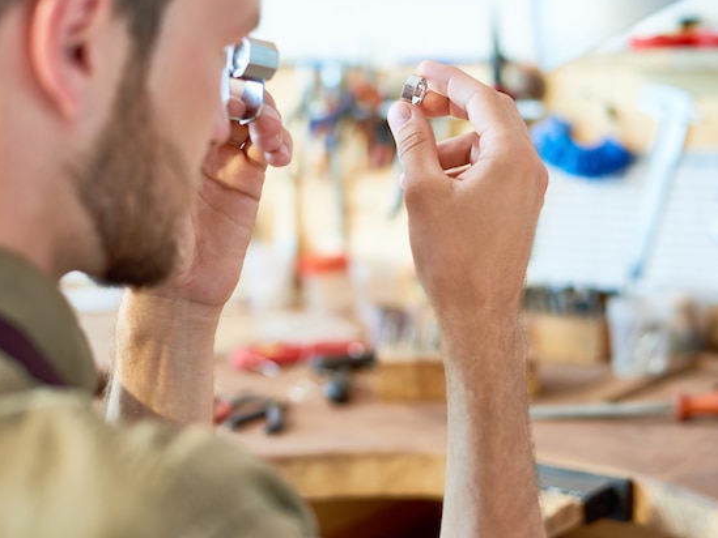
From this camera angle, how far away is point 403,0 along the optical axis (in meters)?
2.37

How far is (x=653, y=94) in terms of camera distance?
193 centimetres

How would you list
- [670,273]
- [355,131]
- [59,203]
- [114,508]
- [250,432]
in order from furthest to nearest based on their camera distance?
[355,131], [670,273], [250,432], [59,203], [114,508]

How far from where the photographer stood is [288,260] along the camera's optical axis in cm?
239

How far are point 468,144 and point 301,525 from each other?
0.60 meters

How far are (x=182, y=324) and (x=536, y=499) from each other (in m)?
0.39

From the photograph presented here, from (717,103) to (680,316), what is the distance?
394 mm

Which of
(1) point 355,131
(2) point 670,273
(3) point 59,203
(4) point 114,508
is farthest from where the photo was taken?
(1) point 355,131

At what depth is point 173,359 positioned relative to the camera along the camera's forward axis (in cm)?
101

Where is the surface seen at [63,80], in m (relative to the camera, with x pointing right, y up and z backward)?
(-0.16, 0.10, -0.55)

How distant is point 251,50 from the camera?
0.89m

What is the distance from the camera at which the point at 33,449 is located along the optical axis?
0.44 metres

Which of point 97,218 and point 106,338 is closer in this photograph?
point 97,218

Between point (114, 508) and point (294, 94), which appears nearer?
point (114, 508)

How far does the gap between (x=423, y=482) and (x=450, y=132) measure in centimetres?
102

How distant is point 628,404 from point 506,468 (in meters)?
0.71

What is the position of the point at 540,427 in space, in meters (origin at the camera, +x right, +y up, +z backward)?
(0.26, -0.23, -1.46)

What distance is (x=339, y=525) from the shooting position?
1711 millimetres

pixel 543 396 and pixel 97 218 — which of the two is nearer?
pixel 97 218

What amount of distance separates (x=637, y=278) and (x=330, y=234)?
801 millimetres

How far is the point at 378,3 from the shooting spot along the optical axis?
2.38m

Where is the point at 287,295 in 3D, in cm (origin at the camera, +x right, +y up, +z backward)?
(-17, -6, -238)

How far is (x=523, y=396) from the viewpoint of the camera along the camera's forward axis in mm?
939
